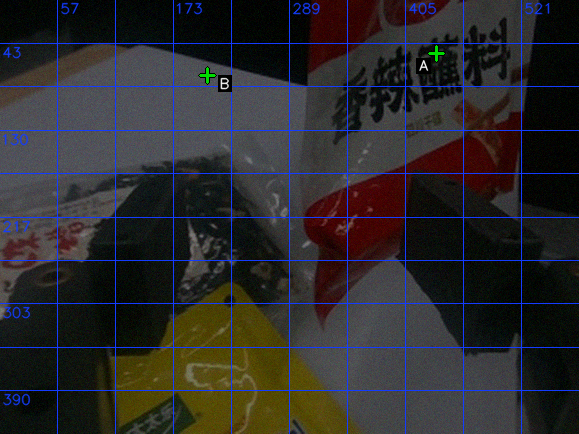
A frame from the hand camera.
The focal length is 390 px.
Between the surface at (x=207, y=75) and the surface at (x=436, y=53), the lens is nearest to the surface at (x=436, y=53).
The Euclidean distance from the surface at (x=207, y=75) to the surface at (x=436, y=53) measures 0.38 m.
